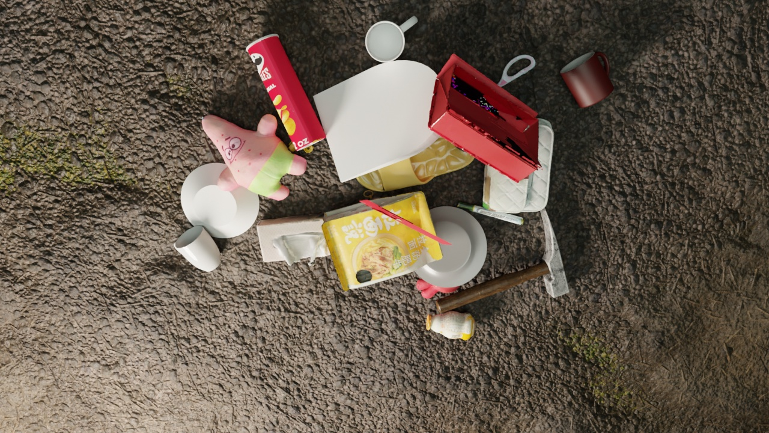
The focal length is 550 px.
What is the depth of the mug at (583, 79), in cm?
109.9
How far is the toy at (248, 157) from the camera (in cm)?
114.5
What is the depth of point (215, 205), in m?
1.191
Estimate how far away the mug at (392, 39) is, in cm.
106.6
